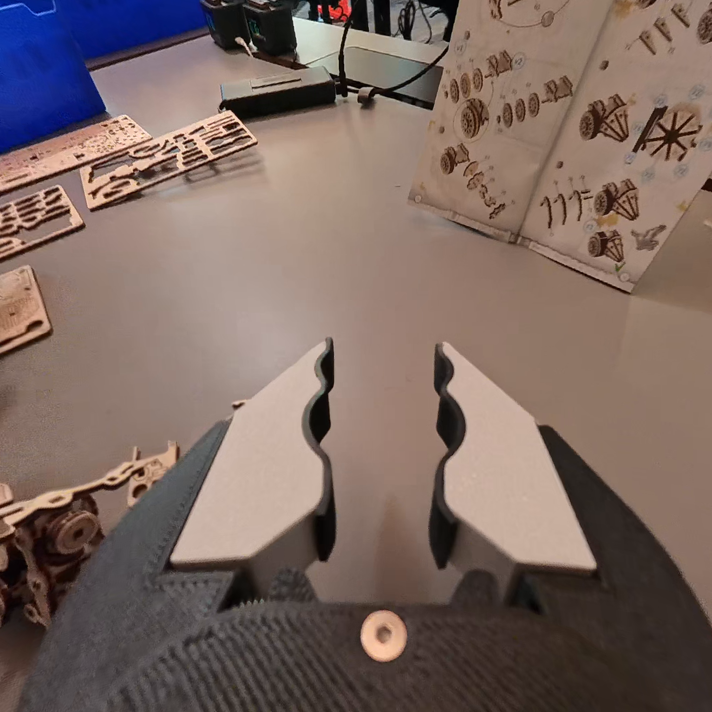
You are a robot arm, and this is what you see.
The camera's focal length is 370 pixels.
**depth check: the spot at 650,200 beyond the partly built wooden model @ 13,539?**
Yes.

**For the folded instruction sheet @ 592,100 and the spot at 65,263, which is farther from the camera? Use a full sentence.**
Comparing the spot at 65,263 and the folded instruction sheet @ 592,100, the more distant object is the spot at 65,263.

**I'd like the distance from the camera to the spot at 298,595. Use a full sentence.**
The distance from the camera to the spot at 298,595 is 2.2 in.

